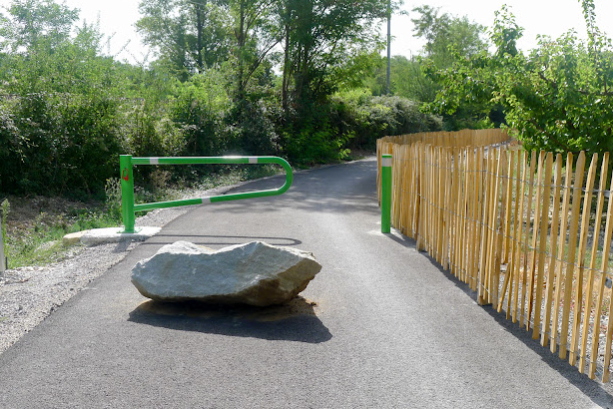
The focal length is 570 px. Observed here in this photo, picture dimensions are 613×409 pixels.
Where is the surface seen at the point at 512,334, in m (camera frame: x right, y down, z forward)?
(1.75, 1.10, 4.81)

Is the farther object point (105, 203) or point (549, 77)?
point (105, 203)

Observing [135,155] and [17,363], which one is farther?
[135,155]

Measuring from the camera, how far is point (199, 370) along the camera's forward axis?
4.10 metres

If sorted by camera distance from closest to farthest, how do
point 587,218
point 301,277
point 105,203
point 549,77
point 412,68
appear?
point 587,218, point 301,277, point 549,77, point 105,203, point 412,68

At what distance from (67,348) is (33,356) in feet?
0.81

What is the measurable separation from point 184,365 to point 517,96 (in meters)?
7.09

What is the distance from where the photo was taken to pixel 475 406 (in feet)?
11.7

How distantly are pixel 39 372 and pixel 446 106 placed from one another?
987cm

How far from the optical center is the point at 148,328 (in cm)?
492

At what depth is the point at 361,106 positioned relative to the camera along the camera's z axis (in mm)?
33276

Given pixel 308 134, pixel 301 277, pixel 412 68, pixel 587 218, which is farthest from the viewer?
pixel 412 68

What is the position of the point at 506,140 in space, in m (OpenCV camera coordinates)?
(9.95, -3.20, 28.23)

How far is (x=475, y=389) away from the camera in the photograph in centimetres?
379

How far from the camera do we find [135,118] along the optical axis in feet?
53.3

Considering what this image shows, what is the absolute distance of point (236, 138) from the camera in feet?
70.1

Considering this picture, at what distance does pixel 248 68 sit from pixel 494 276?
21141 millimetres

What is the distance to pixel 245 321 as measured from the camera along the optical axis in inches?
203

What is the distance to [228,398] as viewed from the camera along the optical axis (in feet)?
12.1

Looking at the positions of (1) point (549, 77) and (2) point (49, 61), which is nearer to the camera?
(1) point (549, 77)

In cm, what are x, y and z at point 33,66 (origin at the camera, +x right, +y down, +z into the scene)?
(-707, -358, 1473)

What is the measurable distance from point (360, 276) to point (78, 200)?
10.2 metres

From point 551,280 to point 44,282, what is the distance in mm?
5206
